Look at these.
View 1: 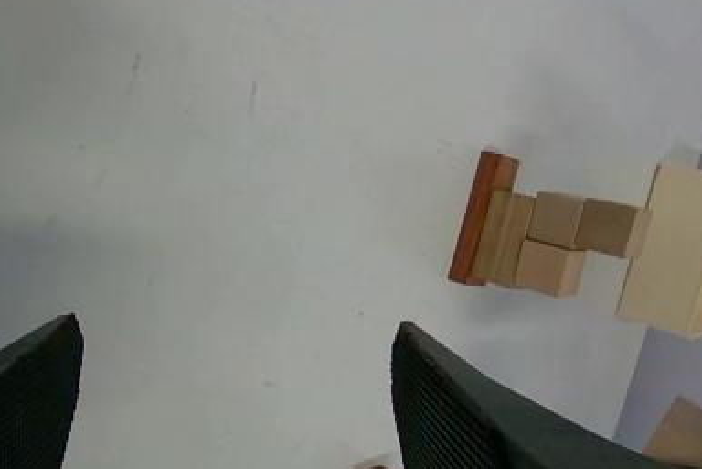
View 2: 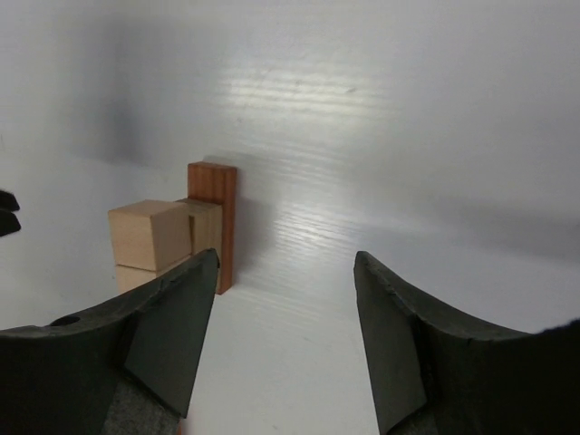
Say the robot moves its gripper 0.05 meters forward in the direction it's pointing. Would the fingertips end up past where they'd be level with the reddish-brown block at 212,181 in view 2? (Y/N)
N
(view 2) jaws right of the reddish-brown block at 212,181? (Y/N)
Y
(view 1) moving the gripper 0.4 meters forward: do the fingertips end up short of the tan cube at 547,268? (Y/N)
N
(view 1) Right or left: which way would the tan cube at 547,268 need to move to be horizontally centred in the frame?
left
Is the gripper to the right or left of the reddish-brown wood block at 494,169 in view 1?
left
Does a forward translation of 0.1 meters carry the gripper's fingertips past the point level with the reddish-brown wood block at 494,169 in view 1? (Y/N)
N
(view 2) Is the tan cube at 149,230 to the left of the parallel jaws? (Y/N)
Y
